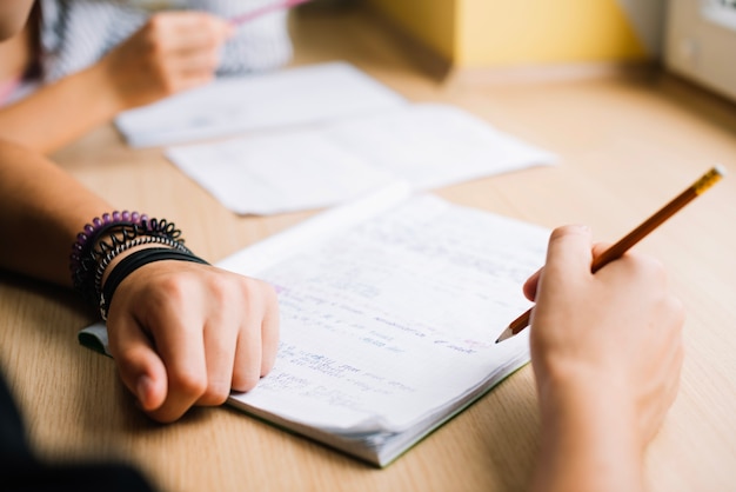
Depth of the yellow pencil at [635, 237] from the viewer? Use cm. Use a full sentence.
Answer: Measured from the camera, the yellow pencil at [635, 237] is 59.4 cm away.
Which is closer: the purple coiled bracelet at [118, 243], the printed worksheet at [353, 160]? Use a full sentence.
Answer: Between the printed worksheet at [353, 160] and the purple coiled bracelet at [118, 243], the nearer to the camera turns out to be the purple coiled bracelet.
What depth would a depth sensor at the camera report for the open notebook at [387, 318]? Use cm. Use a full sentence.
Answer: From the lens, the open notebook at [387, 318] is about 66.5 cm away.
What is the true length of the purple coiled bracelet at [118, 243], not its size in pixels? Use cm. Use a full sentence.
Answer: Lengthwise, the purple coiled bracelet at [118, 243] comes in at around 6.1 cm.
